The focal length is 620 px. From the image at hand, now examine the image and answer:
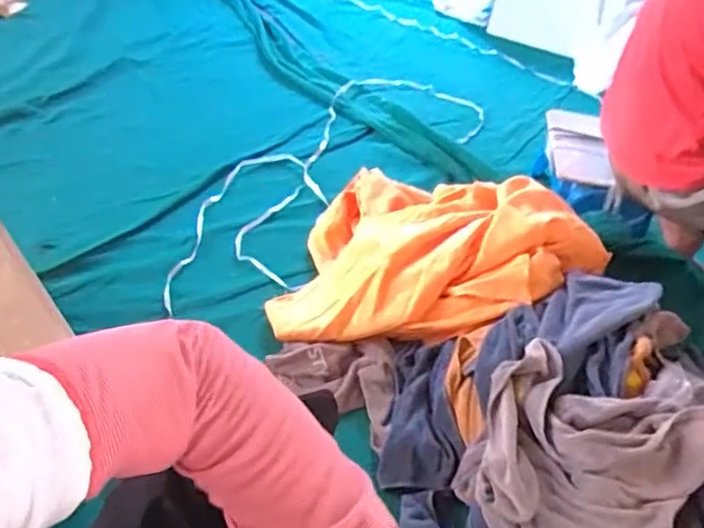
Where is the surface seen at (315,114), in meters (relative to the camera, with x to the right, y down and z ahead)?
(-0.096, -0.392, 1.626)

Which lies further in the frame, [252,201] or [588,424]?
[252,201]

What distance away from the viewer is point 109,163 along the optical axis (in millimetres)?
1439

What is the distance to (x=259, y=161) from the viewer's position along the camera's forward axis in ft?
4.809

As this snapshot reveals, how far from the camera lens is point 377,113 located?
64.69 inches

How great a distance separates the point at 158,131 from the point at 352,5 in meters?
0.984

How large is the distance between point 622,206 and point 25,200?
123.4 centimetres

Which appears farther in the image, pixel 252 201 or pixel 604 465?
pixel 252 201

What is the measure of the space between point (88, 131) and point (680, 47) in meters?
1.269

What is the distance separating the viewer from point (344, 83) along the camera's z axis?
174.5 centimetres

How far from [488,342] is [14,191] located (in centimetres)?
100.6

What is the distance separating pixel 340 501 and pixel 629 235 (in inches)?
45.35

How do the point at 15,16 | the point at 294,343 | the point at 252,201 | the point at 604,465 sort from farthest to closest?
the point at 15,16 > the point at 252,201 > the point at 294,343 > the point at 604,465

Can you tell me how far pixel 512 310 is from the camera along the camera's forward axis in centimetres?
98.8

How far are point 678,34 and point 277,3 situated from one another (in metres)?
1.498

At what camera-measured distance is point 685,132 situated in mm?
1068

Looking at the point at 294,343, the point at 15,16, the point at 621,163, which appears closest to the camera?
the point at 294,343

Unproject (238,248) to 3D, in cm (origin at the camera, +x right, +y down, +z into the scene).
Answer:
(-22.5, -3.1, 123.1)

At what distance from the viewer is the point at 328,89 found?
1692mm

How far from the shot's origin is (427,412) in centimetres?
94.7

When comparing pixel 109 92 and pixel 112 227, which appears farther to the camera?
pixel 109 92

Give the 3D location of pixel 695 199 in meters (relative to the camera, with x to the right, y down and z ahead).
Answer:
(0.613, -0.114, 1.108)

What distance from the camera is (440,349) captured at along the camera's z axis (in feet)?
3.283
